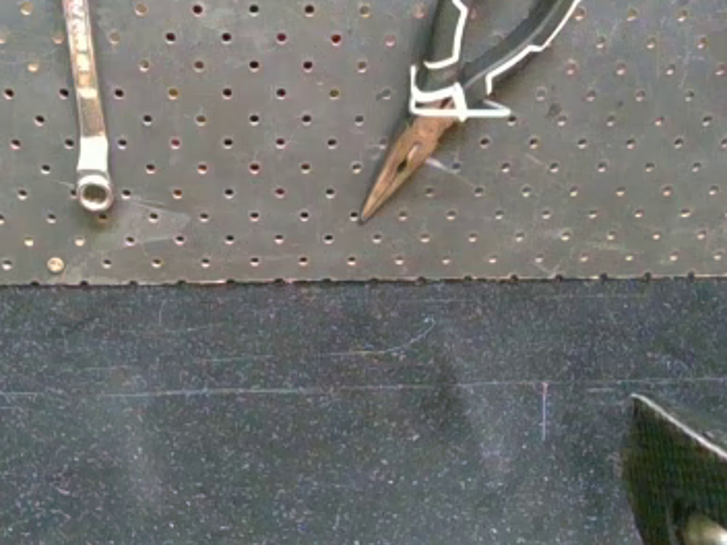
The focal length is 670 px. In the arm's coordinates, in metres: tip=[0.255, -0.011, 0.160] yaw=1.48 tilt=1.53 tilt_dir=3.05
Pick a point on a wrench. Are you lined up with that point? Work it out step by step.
Wrench: pixel (77, 7)
Where the gripper would land if lowered vertically: below the image
Error right in the image ~ -0.107 m
Error up in the image ~ 0.228 m
Image right, in the arm's axes = (cos(yaw), sin(yaw)) = (cos(1.48), sin(1.48)) = (0.091, 0.996)
Image up, in the arm's axes = (-sin(yaw), cos(yaw)) = (-0.996, 0.091)
Move = error right * image right + error up * image up = -0.107 * (0.091, 0.996) + 0.228 * (-0.996, 0.091) = (-0.237, -0.086) m
Goal = tip + move = (0.255, -0.011) + (-0.237, -0.086) = (0.018, -0.097) m
Distance to move = sqrt((-0.237)**2 + (-0.086)**2) = 0.252 m
Lined up (within 0.02 m)? 0.252 >= 0.02, so no
